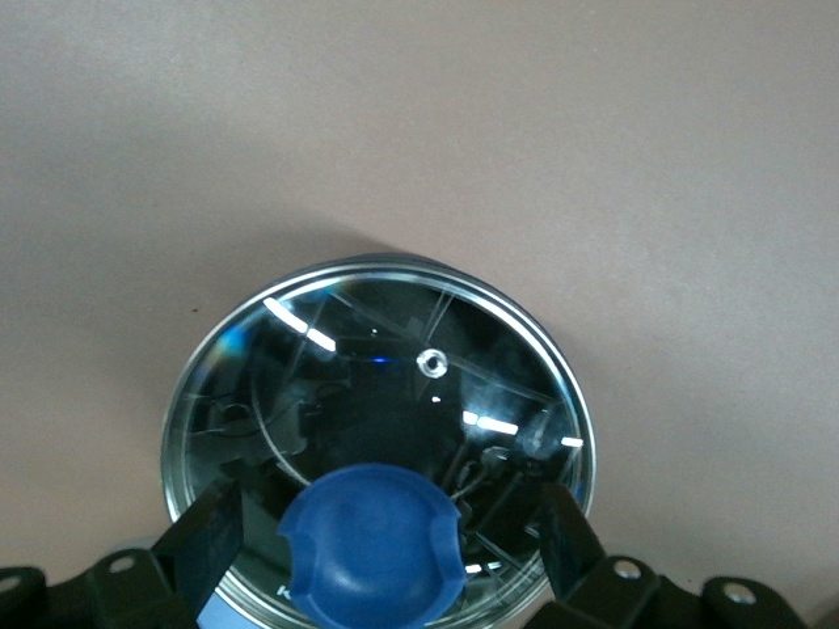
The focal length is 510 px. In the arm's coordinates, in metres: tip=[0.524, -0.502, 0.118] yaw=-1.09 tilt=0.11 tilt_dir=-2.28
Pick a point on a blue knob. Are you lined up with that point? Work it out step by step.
Blue knob: pixel (374, 543)
Where the gripper would land: (391, 512)
Offset right in the image ≈ -0.005 m
Offset up in the image ≈ -0.006 m
Image right, in the arm's axes = (cos(yaw), sin(yaw)) = (cos(-1.09), sin(-1.09)) = (0.462, -0.887)
Image up, in the arm's axes = (-sin(yaw), cos(yaw)) = (0.887, 0.462)
Move = offset right × image right + offset up × image up = -0.005 × (0.462, -0.887) + (-0.006) × (0.887, 0.462) = (-0.008, 0.002) m
Goal = tip + move = (0.524, -0.502) + (-0.008, 0.002) = (0.516, -0.500) m
Distance to move = √((-0.008)² + 0.002²) = 0.008 m
Lined up (within 0.02 m)? 0.008 < 0.02, so yes
